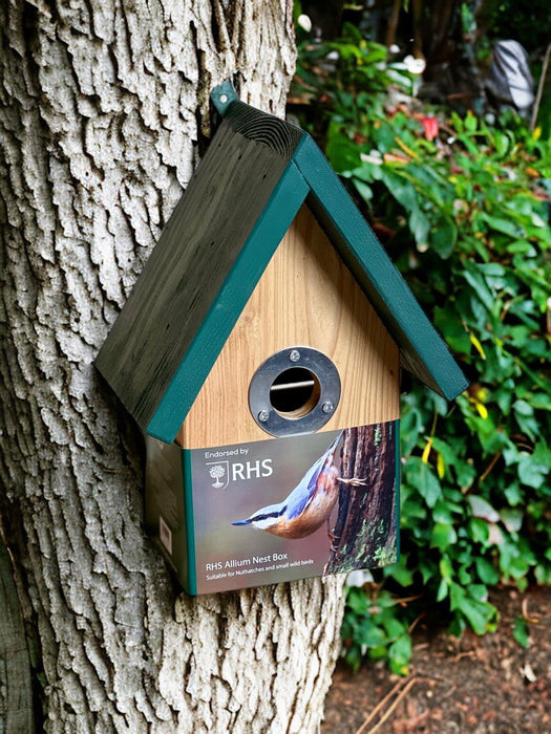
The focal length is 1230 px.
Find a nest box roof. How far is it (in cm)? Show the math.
Pixel: (237, 261)
Edges: (99, 368), (347, 198)
Size in the image = sqrt((347 - 99)**2 + (368 - 198)**2) = 301 px
Actual size ~ 18.8 cm
Depth = focal length * actual size / size in the image = 1230 * 18.8 / 301 = 76.8 cm
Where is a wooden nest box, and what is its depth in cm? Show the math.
Pixel: (268, 364)
Edges: (259, 112), (276, 578)
Size in the image = sqrt((276 - 259)**2 + (578 - 112)**2) = 466 px
Actual size ~ 30.0 cm
Depth = focal length * actual size / size in the image = 1230 * 30.0 / 466 = 79.2 cm
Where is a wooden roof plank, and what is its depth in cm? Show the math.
Pixel: (188, 268)
Edges: (121, 398), (255, 141)
Size in the image = sqrt((255 - 121)**2 + (398 - 141)**2) = 290 px
Actual size ~ 18.7 cm
Depth = focal length * actual size / size in the image = 1230 * 18.7 / 290 = 79.3 cm
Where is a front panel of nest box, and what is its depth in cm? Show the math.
Pixel: (288, 435)
Edges: (244, 586), (335, 250)
Size in the image = sqrt((335 - 244)**2 + (586 - 250)**2) = 348 px
Actual size ~ 22.8 cm
Depth = focal length * actual size / size in the image = 1230 * 22.8 / 348 = 80.6 cm
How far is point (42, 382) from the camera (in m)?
0.864
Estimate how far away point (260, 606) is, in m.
0.893
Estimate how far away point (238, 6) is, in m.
0.856
